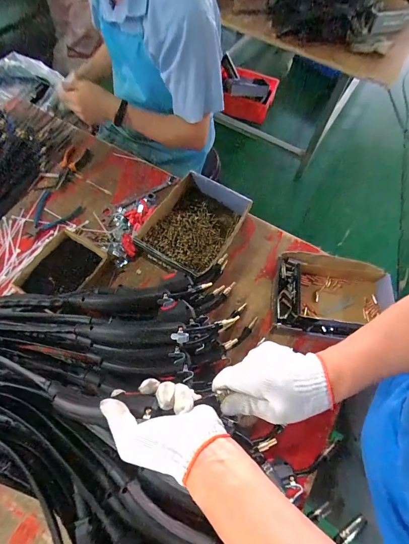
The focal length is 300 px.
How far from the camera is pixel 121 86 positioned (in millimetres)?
909

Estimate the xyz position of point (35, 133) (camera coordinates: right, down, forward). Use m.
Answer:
(-0.472, -0.387, 0.838)

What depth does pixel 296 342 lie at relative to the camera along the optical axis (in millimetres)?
657

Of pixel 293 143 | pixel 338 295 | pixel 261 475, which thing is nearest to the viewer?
pixel 261 475

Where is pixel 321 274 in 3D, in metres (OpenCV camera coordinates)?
(0.267, 0.005, 0.684)

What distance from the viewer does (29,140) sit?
2.686ft

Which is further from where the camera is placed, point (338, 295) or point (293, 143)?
point (293, 143)

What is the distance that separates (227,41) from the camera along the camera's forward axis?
79.01 inches

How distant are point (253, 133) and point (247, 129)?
57 millimetres

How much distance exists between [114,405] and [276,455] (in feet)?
1.20

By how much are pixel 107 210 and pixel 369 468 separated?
2.566ft

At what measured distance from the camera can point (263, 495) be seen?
0.28 metres

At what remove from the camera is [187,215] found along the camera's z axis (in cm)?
77.0

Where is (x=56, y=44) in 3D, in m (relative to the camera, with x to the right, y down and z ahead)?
(-1.072, -1.649, 2.175)

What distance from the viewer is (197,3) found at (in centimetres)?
61.4

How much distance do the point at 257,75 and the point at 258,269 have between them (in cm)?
188.6

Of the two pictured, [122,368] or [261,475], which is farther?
[122,368]

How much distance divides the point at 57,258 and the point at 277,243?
54.6 cm

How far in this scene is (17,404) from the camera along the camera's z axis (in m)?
0.54

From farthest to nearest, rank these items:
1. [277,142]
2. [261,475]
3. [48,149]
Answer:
[277,142] → [48,149] → [261,475]

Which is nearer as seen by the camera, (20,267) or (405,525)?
(405,525)

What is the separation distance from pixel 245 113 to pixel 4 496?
244.4cm

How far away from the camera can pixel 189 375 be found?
21.11 inches
